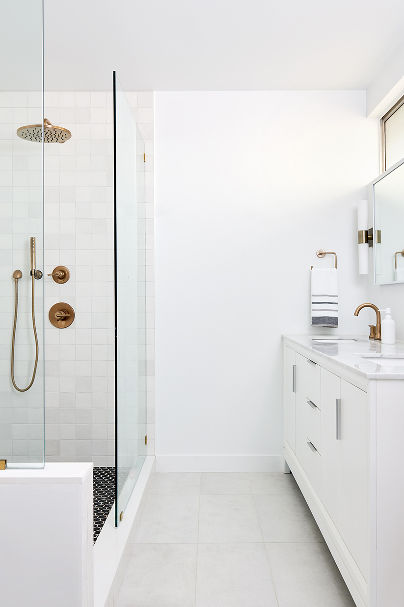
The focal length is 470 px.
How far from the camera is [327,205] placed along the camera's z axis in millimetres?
3176

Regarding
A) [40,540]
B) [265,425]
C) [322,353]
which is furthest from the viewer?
[265,425]

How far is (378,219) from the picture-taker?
2.91m

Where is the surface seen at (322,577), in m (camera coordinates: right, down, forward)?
(0.48, 1.09, 1.84)

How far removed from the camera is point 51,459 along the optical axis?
10.2 feet

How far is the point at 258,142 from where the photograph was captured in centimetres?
319

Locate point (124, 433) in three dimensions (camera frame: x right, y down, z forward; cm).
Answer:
(-37, 61, 222)

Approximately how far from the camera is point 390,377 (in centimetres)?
136

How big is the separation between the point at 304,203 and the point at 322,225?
0.62 ft

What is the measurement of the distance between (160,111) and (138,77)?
0.82ft

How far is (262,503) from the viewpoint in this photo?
258 centimetres

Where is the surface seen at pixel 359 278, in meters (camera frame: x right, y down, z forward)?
(1.05, -0.16, 3.16)

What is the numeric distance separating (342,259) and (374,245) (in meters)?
0.26

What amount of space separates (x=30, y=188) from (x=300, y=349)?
1663 millimetres

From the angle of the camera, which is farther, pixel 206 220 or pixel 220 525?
pixel 206 220

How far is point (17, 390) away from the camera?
48.0 inches

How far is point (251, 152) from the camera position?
3.19 meters

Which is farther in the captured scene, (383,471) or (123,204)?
(123,204)

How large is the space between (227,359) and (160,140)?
151 centimetres

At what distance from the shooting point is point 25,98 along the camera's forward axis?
123 centimetres

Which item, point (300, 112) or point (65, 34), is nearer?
point (65, 34)

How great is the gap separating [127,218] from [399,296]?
60.9 inches

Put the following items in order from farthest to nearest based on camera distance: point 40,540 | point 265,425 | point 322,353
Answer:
point 265,425
point 322,353
point 40,540
